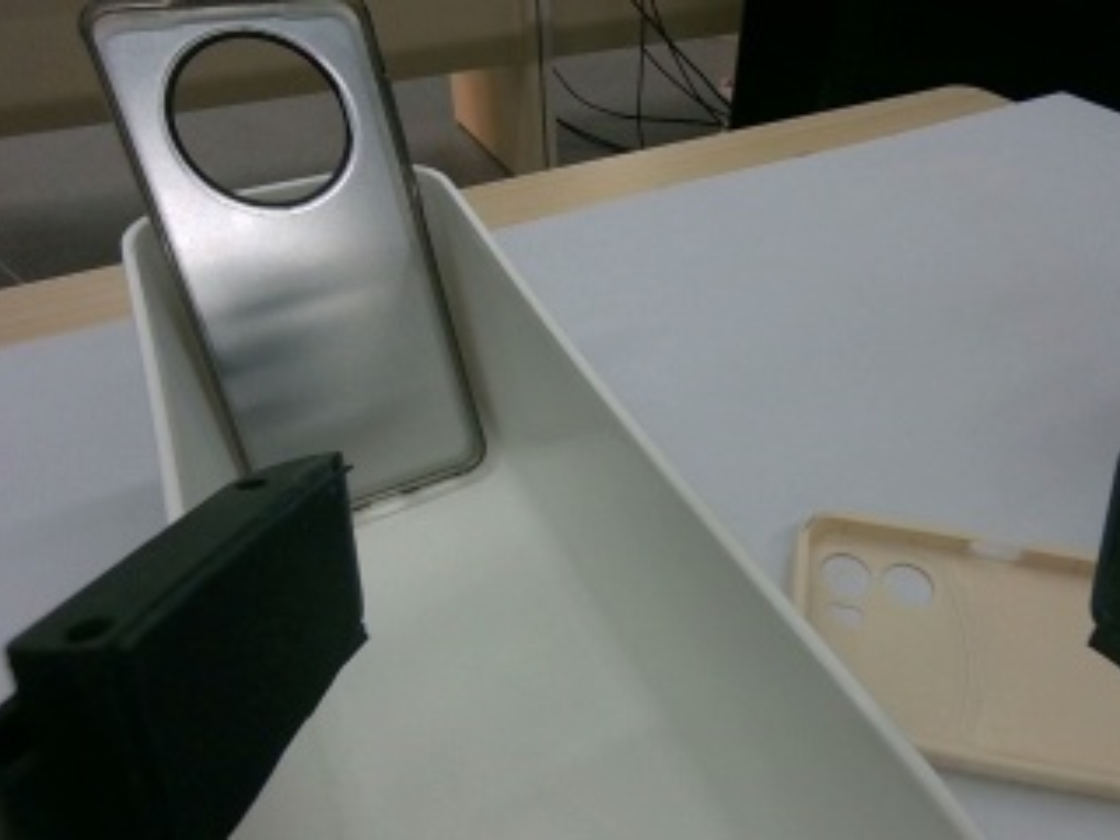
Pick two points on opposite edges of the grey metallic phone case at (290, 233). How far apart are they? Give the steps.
True size ≈ 7.7 cm
Edge pixels: (175, 272), (414, 192)
Apparent size = sqrt((414 - 175)^2 + (272 - 192)^2) = 252 px
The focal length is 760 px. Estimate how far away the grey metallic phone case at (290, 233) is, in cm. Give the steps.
Depth = focal length * true size / apparent size = 760 * 7.7 / 252 = 23.2 cm
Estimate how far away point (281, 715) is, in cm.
7.5
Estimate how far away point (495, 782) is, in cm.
20.2
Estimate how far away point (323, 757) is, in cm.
20.5
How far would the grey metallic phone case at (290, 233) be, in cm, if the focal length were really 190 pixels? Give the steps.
Depth = focal length * true size / apparent size = 190 * 7.7 / 252 = 5.8 cm
